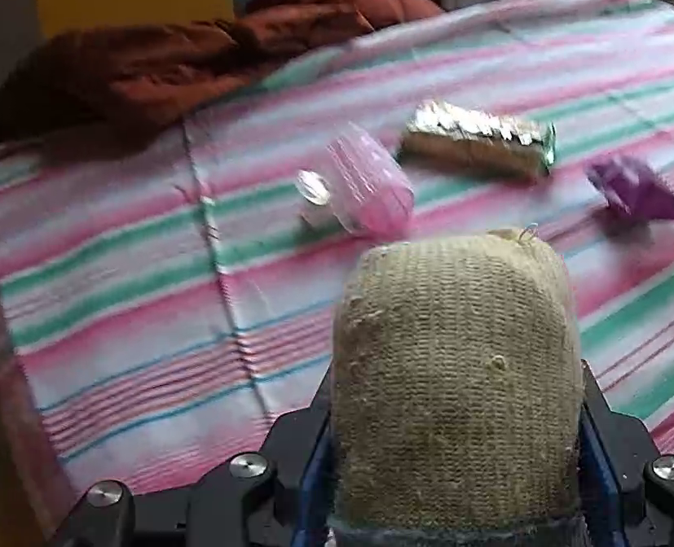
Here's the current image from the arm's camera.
Which object lies further away from the lens, the beige knitted mitt at (455,392) or the striped-cloth worktop at (664,93)?
the striped-cloth worktop

i need the depth for the surface at (350,398)
In meters, please.
0.093m

Tell me: the surface at (134,461) or the surface at (614,89), which is nearer the camera?
the surface at (134,461)

Find the distance between the surface at (549,139) and the camera. In meters, please.
0.318m

The surface at (63,230) — depth (meters)?
0.312m

Which of these two is further from the camera: the surface at (250,56), the surface at (114,209)?
the surface at (250,56)

